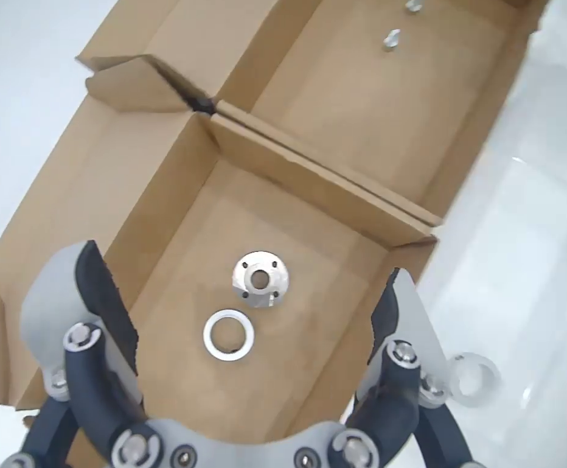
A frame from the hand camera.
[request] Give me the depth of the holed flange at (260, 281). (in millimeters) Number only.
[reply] 287
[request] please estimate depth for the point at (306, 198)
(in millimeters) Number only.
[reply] 301
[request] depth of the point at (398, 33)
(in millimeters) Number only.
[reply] 325
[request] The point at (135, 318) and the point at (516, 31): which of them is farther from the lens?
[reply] point at (516, 31)
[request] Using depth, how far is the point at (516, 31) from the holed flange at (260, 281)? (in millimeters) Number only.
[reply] 375
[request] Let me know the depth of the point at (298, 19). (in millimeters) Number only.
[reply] 322
